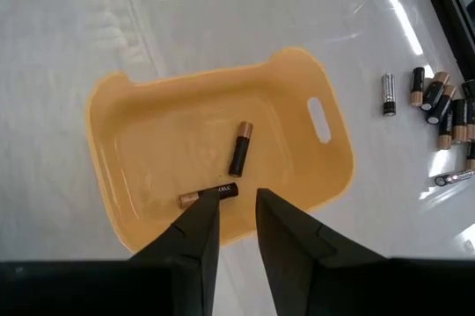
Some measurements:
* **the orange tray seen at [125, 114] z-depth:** 7.4 inches
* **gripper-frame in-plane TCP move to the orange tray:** left: 2.6 inches, up: 0.7 inches
